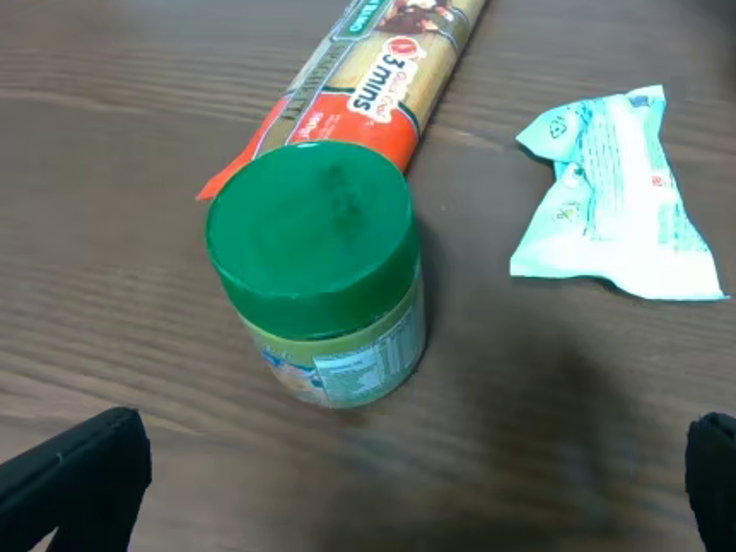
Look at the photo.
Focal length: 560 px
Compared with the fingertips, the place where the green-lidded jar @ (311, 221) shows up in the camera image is higher.
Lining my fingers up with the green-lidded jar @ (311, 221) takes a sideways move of 3.1 cm to the left.
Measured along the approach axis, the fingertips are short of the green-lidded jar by 8.6 cm.
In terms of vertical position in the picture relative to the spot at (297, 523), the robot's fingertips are further up.
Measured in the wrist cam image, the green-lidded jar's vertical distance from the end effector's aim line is 0.3 cm up.
